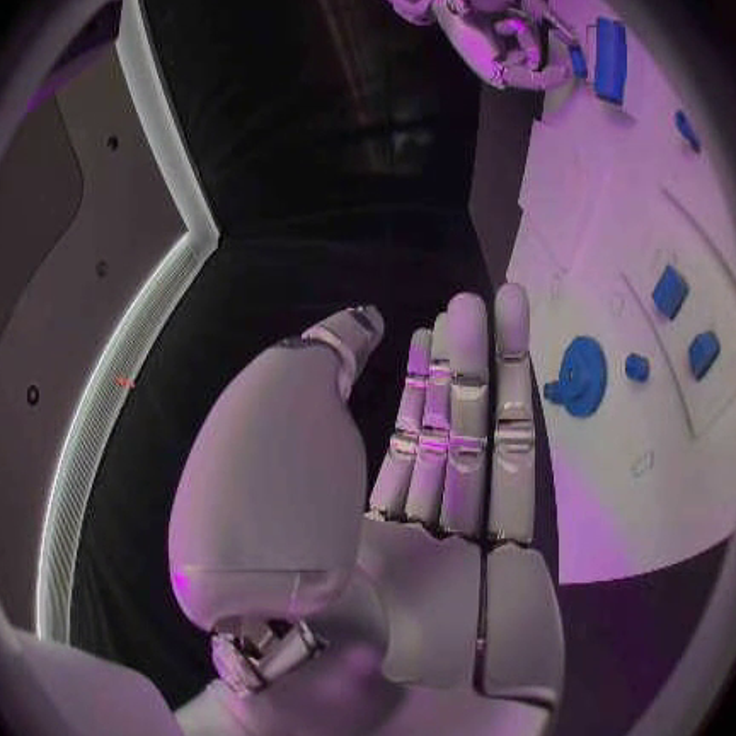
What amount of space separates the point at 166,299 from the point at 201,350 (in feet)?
2.11

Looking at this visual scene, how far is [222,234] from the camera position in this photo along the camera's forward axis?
61.89 inches

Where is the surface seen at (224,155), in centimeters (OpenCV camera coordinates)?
(-88.6, -109.3, 106.6)

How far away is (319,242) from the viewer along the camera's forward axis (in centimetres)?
116.4

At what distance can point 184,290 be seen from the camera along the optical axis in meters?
1.30

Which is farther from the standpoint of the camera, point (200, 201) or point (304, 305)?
point (200, 201)

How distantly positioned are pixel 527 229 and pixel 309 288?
0.90 metres

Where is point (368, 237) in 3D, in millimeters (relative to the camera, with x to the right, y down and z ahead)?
(7, -520, 1091)

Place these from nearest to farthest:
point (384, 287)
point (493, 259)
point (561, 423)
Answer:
point (561, 423), point (493, 259), point (384, 287)

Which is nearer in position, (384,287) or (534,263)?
(534,263)

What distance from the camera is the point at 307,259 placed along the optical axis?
3.657 ft

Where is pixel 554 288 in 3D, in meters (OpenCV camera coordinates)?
(0.219, -0.077, 0.217)

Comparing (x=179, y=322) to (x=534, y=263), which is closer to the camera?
(x=534, y=263)

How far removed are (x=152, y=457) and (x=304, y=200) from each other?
4.478 feet

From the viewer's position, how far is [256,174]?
1165mm

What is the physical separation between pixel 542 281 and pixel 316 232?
1.21 m

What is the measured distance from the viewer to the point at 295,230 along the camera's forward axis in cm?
127.2

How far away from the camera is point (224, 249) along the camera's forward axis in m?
1.43

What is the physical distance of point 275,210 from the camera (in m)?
1.32

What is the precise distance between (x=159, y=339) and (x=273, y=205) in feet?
3.35

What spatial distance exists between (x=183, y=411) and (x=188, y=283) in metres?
0.92

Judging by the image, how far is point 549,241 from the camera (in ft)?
0.72

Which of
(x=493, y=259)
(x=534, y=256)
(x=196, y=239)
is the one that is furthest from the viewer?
(x=196, y=239)
